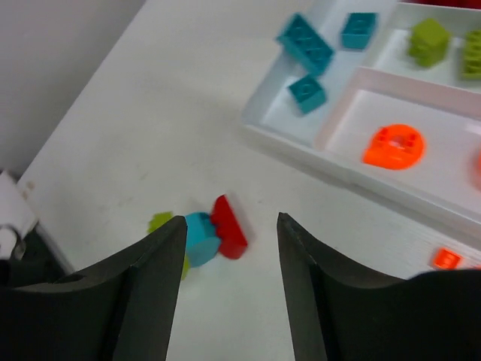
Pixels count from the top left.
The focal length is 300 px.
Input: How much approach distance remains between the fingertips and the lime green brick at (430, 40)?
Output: 18.9 cm.
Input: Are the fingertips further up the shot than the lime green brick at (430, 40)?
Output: No.
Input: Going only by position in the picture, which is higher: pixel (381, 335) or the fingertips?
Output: The fingertips.
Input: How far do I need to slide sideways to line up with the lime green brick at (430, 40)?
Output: 17.8 cm right.
